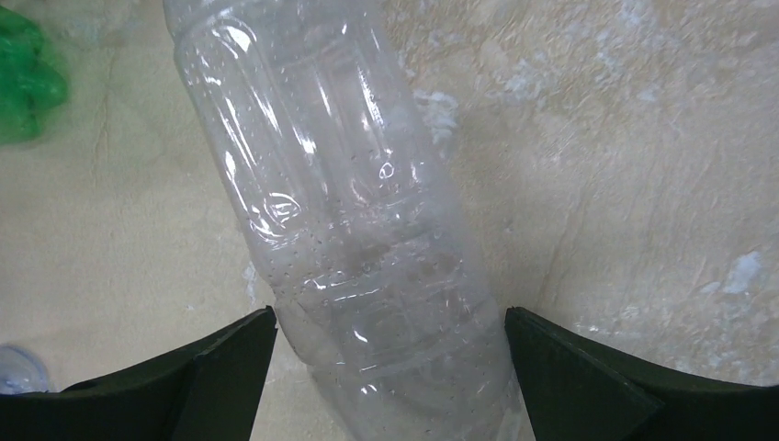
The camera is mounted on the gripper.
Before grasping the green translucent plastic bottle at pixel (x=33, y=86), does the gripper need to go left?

Yes.

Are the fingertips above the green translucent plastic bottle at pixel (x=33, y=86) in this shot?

No.

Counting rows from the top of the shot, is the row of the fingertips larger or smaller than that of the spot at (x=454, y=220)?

Larger.

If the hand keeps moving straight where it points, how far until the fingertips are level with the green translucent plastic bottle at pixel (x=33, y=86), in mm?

Approx. 87 millimetres.

